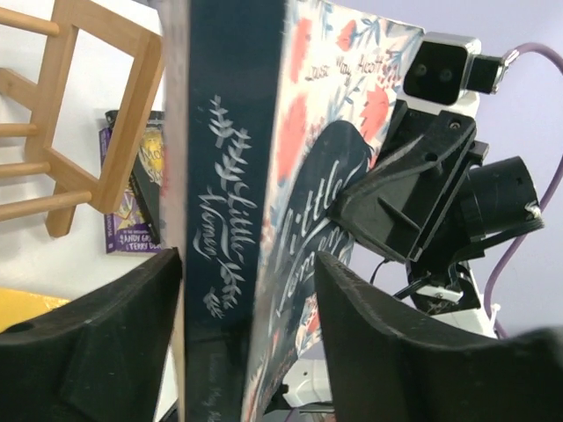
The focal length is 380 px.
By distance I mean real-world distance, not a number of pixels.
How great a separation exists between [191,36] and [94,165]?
0.540 meters

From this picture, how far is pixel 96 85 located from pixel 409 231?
0.563 metres

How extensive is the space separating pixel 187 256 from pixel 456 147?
193 mm

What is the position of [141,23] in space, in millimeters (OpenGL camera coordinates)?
(-286, 382, -761)

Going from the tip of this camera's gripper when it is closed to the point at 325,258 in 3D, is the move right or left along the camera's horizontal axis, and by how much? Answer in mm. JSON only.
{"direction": "right", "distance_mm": 28}

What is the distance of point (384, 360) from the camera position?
0.216 ft

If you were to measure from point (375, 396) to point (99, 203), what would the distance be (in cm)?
41.7

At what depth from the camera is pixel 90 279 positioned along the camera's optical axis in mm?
497

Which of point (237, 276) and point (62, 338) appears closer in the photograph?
point (62, 338)

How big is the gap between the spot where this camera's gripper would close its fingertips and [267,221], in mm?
50

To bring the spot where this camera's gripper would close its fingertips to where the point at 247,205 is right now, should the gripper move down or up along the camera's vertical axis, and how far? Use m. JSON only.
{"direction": "up", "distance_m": 0.020}

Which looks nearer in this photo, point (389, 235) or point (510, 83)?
point (389, 235)

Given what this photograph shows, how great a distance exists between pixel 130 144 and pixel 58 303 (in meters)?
0.189

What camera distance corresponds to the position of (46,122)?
0.428 m

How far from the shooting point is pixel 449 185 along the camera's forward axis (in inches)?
10.43

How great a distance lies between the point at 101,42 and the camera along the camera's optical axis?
632mm

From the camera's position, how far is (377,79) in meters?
0.160

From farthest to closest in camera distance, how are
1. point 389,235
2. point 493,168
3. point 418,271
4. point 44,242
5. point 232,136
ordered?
point 44,242 → point 418,271 → point 493,168 → point 389,235 → point 232,136

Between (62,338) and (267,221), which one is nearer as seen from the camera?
(62,338)

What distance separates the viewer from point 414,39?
18.7 cm

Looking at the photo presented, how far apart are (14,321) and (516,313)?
94.6 centimetres

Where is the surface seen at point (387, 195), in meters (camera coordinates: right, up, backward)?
(0.061, 0.009, -0.223)

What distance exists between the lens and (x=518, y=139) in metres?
0.769

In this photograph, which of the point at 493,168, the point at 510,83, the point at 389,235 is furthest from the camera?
the point at 510,83

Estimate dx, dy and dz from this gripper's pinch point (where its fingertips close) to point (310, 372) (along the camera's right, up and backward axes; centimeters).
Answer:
(5.9, -24.1, -46.1)

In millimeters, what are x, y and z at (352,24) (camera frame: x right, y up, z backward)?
(21, 55, -114)

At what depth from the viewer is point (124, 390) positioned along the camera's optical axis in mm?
86
